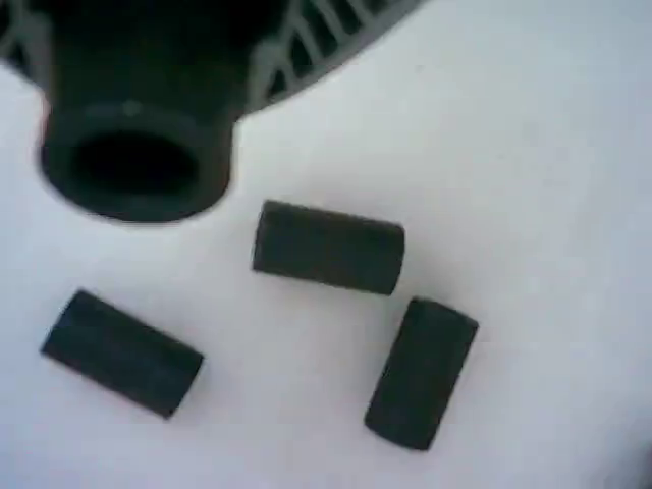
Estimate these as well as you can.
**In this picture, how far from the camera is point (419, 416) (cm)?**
Roughly 22.2 centimetres.

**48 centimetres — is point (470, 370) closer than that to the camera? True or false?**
True

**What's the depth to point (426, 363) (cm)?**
Its depth is about 22.6 centimetres.

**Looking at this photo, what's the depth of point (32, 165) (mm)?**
280 millimetres, roughly.

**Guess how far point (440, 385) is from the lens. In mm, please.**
It's roughly 225 millimetres from the lens.

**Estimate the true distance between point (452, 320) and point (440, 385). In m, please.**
I'd say 0.032 metres.

